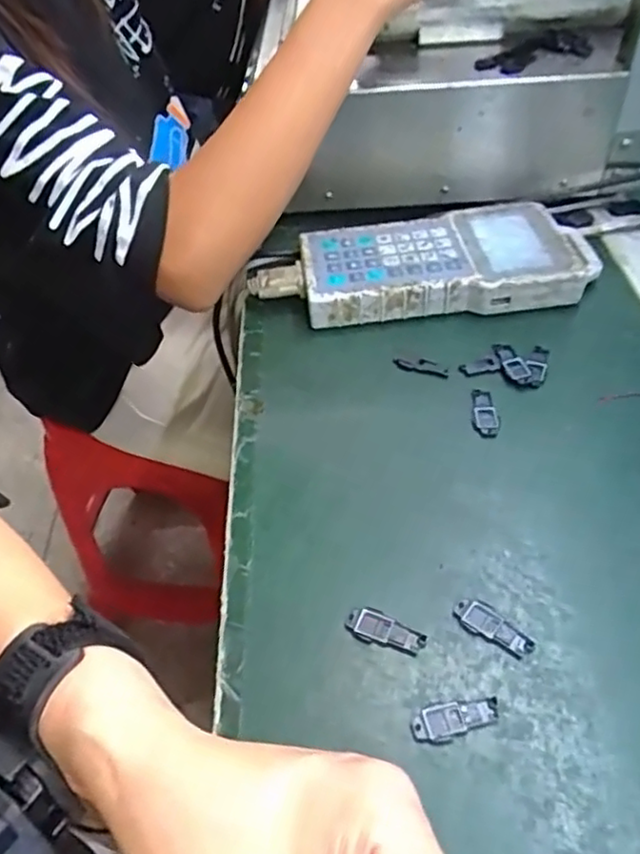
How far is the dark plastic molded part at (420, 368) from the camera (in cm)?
46.0
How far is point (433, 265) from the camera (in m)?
0.499
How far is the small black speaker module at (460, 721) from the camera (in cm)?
30.0
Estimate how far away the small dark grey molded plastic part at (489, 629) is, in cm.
32.9
